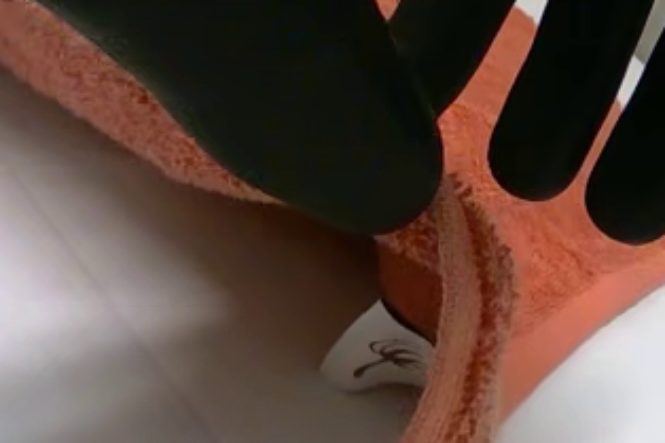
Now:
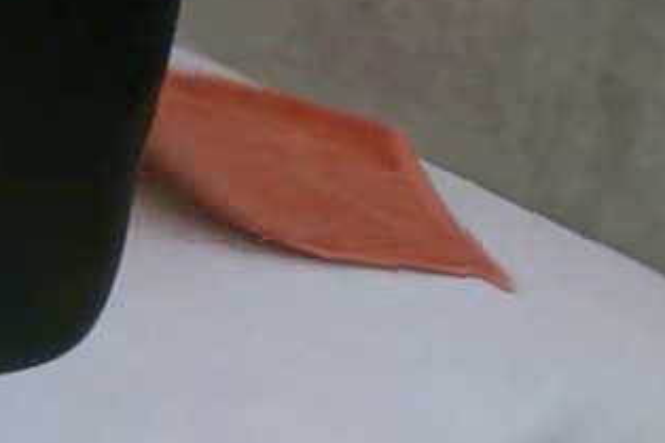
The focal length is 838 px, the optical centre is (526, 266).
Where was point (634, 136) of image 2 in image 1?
out of view
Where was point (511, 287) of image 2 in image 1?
hidden
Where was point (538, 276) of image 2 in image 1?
hidden
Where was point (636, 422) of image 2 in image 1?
hidden
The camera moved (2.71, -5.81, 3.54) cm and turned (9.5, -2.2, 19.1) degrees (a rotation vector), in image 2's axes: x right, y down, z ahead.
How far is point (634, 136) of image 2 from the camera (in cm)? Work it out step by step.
In image 1: out of view, so can't triangulate
Depth ~ 62.2 cm
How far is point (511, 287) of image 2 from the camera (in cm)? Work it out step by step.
In image 1: hidden, so can't triangulate
Depth ~ 49.4 cm
